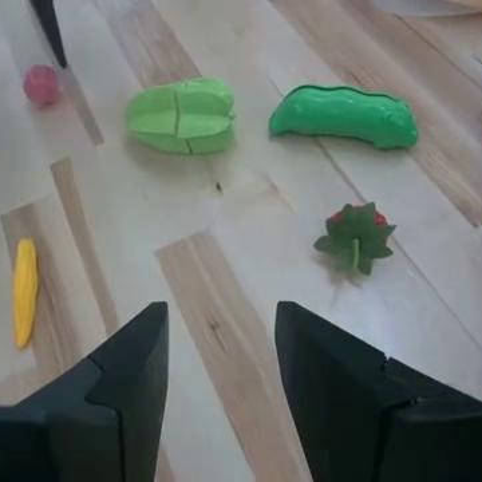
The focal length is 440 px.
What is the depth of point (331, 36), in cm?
34.4
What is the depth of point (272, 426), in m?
0.220
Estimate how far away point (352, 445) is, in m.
0.068
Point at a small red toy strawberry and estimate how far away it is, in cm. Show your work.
Location: (360, 229)
Opposite edges: (336, 258), (382, 215)
Size in pixels = sqrt((382 - 336)**2 + (258 - 215)**2) = 63 px
Physical size ~ 3.3 cm
Depth = focal length * physical size / size in pixels = 440 * 3.3 / 63 = 23.0 cm
